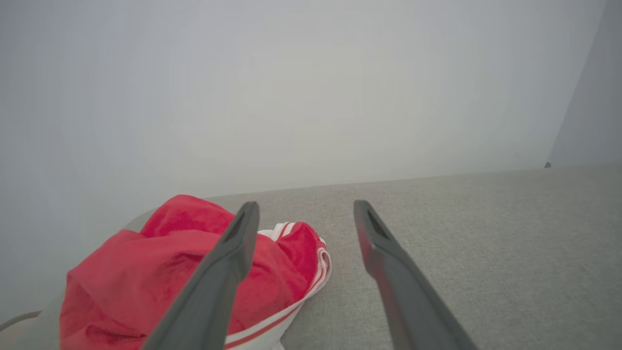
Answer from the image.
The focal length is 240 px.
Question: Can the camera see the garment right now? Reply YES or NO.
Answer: YES.

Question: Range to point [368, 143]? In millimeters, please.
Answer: 571

